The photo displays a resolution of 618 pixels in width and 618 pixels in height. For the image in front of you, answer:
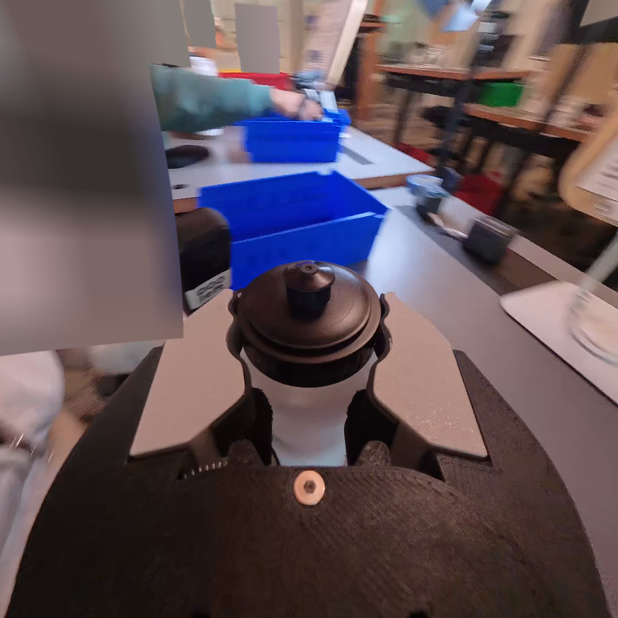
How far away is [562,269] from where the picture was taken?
1.571 ft

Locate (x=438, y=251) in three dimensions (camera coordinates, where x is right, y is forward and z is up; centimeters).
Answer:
(26.0, 52.0, 11.5)

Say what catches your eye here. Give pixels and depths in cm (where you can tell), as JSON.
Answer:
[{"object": "white bottle", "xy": [309, 428], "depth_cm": 27.9}, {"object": "lid", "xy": [307, 321], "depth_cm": 10.6}, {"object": "dark grey table", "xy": [435, 267], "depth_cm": 48.1}, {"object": "blue bin", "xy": [294, 220]}]

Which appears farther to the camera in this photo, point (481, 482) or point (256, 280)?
point (256, 280)

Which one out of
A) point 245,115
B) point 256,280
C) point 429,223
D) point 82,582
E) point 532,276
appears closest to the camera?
point 82,582

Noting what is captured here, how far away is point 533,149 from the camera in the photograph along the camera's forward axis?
1205 millimetres

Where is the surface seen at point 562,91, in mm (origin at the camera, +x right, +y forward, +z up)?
(1036, 1058, 889)

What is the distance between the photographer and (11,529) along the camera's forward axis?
18.6 centimetres

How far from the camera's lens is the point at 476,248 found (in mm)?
497

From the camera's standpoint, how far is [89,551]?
0.044m

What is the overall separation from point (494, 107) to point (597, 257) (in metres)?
1.160

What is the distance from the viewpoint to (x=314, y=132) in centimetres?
72.6

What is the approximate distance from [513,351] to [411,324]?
349 mm

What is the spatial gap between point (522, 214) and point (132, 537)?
9.327ft

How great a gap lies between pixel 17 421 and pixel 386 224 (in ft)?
2.042

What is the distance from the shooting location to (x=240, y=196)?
0.508 m

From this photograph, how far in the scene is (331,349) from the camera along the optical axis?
102 mm
